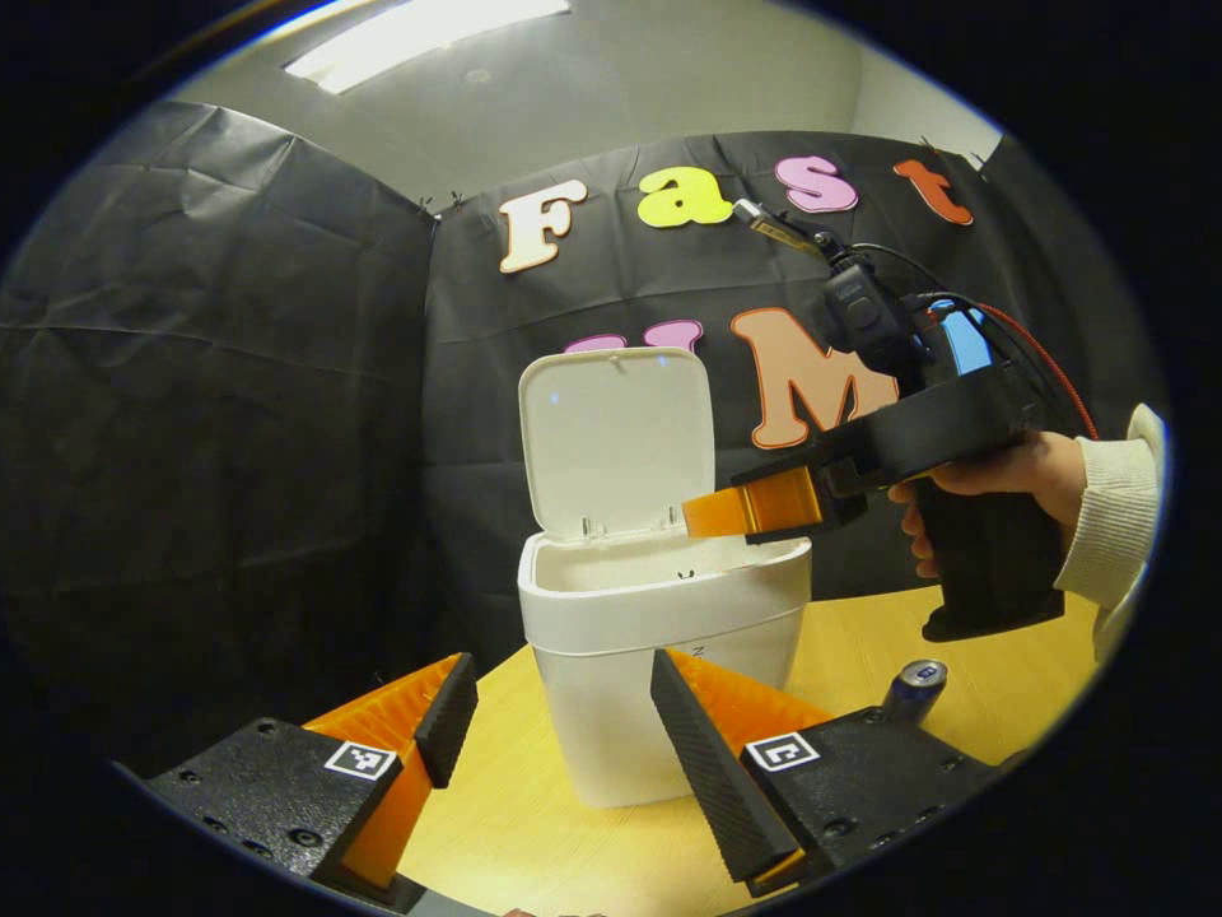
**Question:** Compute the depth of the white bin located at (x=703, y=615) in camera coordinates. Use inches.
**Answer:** The camera is 7.9in from the white bin located at (x=703, y=615).

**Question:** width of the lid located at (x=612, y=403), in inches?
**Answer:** 7.1in wide.

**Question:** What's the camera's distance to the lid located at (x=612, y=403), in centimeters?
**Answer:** The lid located at (x=612, y=403) sits about 36.0cm away.

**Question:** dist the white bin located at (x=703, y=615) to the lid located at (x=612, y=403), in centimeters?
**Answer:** Best guess: 22.7cm.

